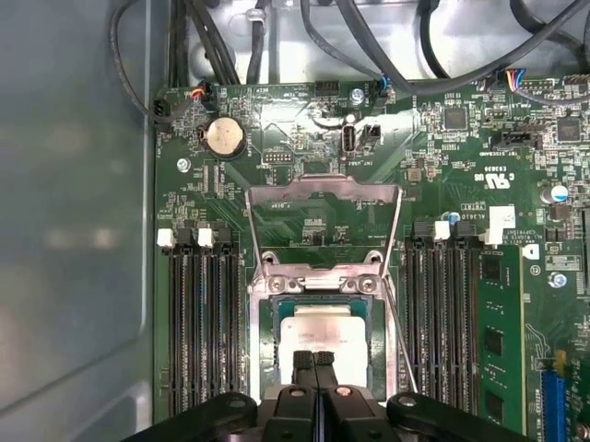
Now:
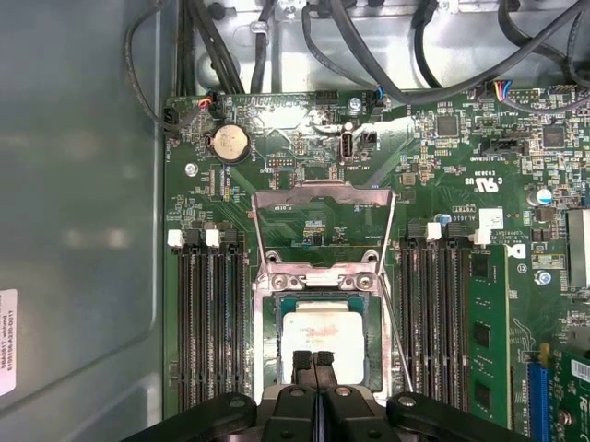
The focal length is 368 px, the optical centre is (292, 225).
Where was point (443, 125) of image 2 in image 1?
[451, 118]
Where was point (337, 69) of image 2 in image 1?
[338, 59]
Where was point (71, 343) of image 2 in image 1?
[46, 354]
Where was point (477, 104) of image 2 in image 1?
[486, 95]
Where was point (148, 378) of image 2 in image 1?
[138, 386]
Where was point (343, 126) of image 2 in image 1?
[344, 119]
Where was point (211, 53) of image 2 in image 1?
[205, 43]
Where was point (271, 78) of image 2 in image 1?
[268, 69]
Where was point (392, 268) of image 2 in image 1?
[396, 270]
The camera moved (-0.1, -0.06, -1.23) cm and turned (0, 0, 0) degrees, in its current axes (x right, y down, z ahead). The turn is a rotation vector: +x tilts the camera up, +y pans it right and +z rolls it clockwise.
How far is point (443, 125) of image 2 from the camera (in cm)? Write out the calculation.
Same point in image 1: (451, 118)
Lens distortion: small
With the camera's turn undone = (451, 118) rotated by (0, 0, 0) degrees = (451, 118)
Disparity in x = 451 - 443 = 8 px, too small to triangulate
Depth ≈ 20.5 cm
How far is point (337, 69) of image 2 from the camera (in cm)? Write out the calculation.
Same point in image 1: (338, 59)
Lens distortion: small
With the camera's turn undone = (338, 59) rotated by (0, 0, 0) degrees = (338, 59)
Disparity in y = 59 - 69 = -10 px
Pixels from centre = 59 - 225 = -166 px
Depth = (focal length × move down - pixels from centre × move ahead) / disparity = (368 × (-0.06) - (-166) × (-1.23)) / (-10) = (-22.08 - 204.18) / (-10) = -226.26 / (-10) = 22.6 cm
